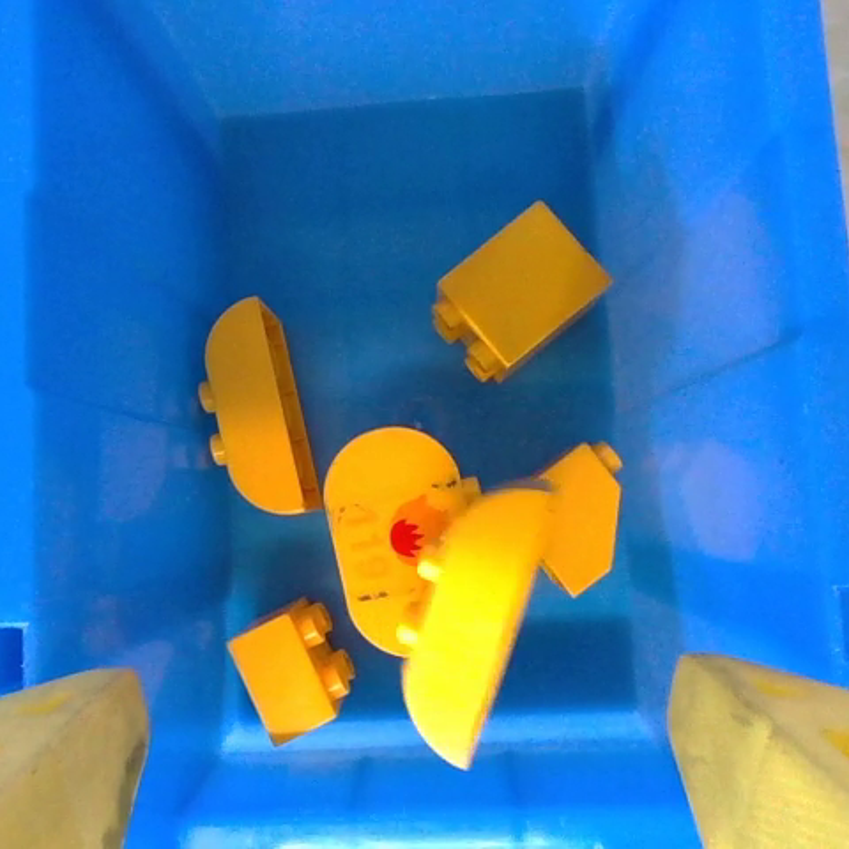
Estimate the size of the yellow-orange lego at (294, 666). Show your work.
Real size: about 3.2 cm
Opposite edges: (271, 616), (321, 724)
Apparent size = sqrt((321 - 271)^2 + (724 - 616)^2) = 119 px
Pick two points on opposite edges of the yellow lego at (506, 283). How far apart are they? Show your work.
Real size: about 3.2 cm
Opposite edges: (479, 250), (551, 337)
Apparent size = sqrt((551 - 479)^2 + (337 - 250)^2) = 113 px
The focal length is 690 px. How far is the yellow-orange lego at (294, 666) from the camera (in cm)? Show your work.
Distance = focal length * real size / apparent size = 690 * 3.2 / 119 = 18.6 cm
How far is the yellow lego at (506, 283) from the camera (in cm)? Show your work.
Distance = focal length * real size / apparent size = 690 * 3.2 / 113 = 19.5 cm
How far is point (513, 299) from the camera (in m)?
0.195
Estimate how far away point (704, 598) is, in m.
0.157
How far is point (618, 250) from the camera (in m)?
0.207
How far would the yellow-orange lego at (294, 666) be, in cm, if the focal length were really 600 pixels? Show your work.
Distance = focal length * real size / apparent size = 600 * 3.2 / 119 = 16.1 cm
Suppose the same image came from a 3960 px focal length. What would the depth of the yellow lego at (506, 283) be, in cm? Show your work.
Distance = focal length * real size / apparent size = 3960 * 3.2 / 113 = 112.1 cm
